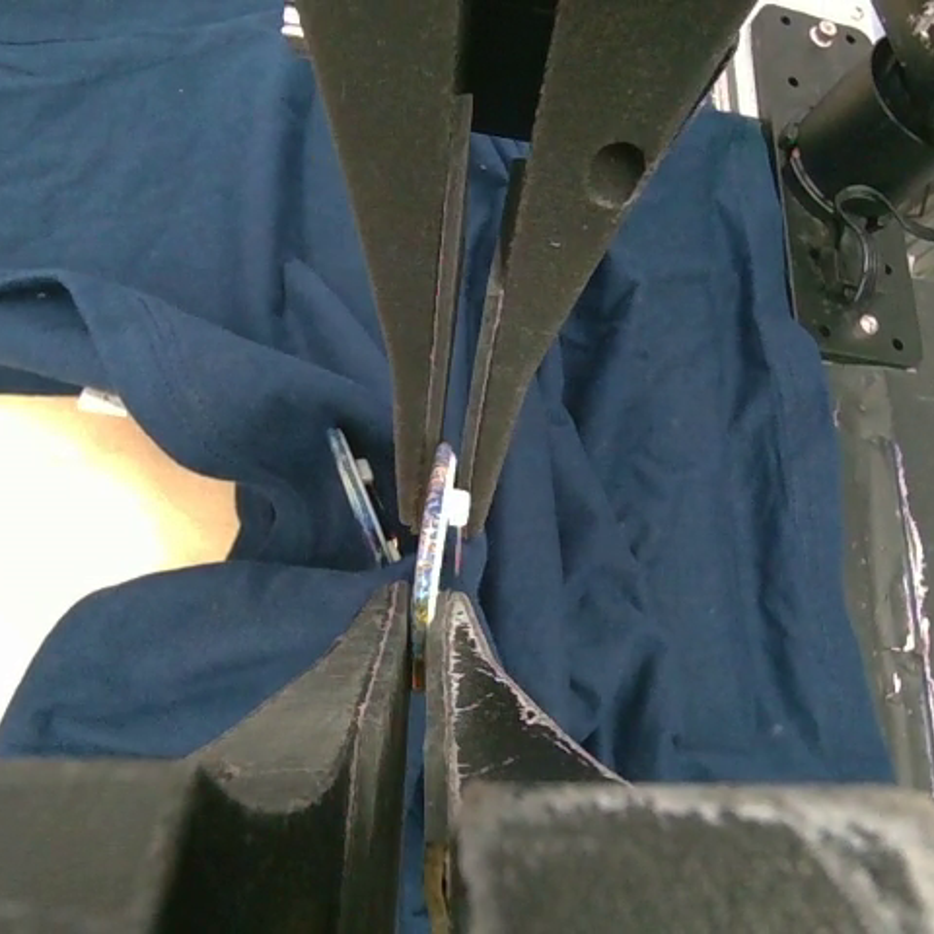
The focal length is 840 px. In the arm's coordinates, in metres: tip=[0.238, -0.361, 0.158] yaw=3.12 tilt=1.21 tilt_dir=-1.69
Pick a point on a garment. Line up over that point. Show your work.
Garment: pixel (57, 218)
Going straight down, the gripper lands at: (336, 690)
Offset right in the image ≈ -0.110 m
Offset up in the image ≈ 0.159 m
Image right, in the arm's axes = (cos(yaw), sin(yaw)) = (cos(3.12), sin(3.12)) = (-1.000, 0.022)
Image up, in the arm's axes = (-sin(yaw), cos(yaw)) = (-0.022, -1.000)
Move = offset right * image right + offset up * image up = -0.110 * (-1.000, 0.022) + 0.159 * (-0.022, -1.000) = (0.107, -0.161) m
Target = tip + move = (0.238, -0.361) + (0.107, -0.161) = (0.345, -0.522) m
Length of the move = sqrt(0.107^2 + (-0.161)^2) = 0.193 m
Already lined up (within 0.02 m)? 0.193 >= 0.02, so no
